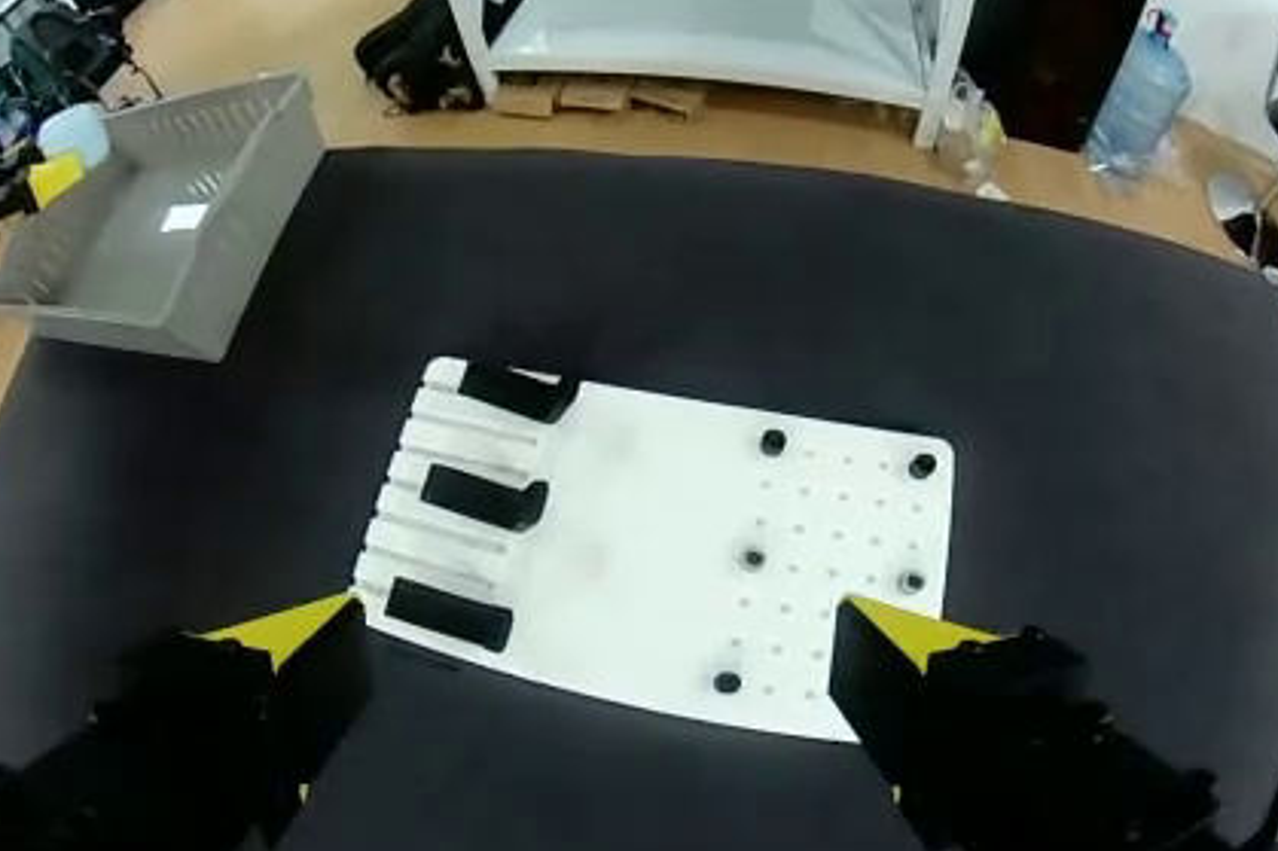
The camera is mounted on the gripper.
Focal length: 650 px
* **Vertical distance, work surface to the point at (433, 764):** 0.0 inches
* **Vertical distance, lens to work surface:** 12.4 inches
